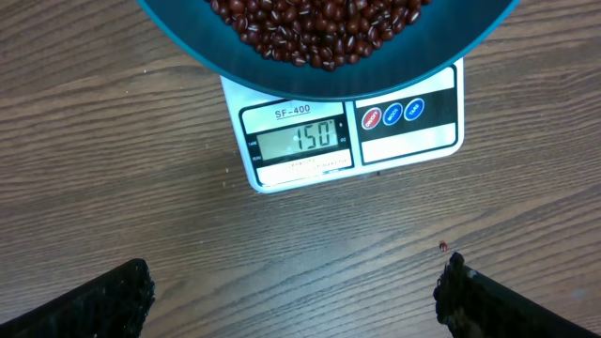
**Question:** what correction lines the end effector up with the blue bowl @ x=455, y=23? horizontal and vertical
Report lengths in cm.
**Answer:** Right: 6.9 cm / up: 7.1 cm

**Question:** side-to-side offset of the display @ x=312, y=136 from fingertips
Report lengths in cm.
**Answer:** Right: 0.7 cm

**Question:** In the direction the gripper is pointing, how far off is the display @ x=312, y=136 in cm?
**Answer:** 12.3 cm

